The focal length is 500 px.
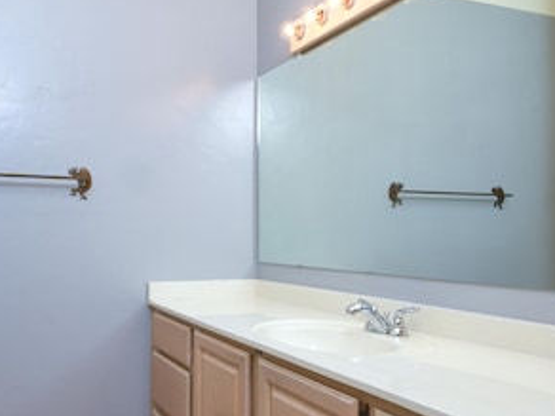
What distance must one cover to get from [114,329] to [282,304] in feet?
2.39

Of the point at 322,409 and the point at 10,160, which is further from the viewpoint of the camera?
the point at 10,160

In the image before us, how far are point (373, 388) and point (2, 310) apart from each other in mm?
1529

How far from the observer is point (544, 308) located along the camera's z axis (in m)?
1.36

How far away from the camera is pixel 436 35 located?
1.73 m

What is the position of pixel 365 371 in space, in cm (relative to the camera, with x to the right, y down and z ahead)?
(17, 34, 108)

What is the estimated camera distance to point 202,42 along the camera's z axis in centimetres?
238

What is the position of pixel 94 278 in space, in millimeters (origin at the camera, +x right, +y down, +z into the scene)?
(-787, 300, 2012)

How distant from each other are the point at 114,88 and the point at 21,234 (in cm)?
75

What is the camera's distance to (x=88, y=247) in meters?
2.01

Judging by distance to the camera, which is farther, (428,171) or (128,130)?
(128,130)

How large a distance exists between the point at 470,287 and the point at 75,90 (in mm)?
1631

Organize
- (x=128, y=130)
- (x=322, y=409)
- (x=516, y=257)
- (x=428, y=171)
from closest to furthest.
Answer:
1. (x=322, y=409)
2. (x=516, y=257)
3. (x=428, y=171)
4. (x=128, y=130)

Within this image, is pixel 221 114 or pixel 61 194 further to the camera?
pixel 221 114

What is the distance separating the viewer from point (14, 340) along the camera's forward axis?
1.83 m

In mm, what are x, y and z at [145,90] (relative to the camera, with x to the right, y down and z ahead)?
(-597, -516, 2204)

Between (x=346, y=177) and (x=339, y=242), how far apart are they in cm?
25

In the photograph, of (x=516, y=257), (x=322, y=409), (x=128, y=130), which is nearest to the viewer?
(x=322, y=409)

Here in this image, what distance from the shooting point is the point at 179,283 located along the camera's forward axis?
2199 millimetres

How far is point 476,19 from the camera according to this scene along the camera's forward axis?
63.5 inches

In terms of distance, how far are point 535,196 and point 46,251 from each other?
166 centimetres

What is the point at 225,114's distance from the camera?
2415mm

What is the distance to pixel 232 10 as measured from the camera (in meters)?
2.49
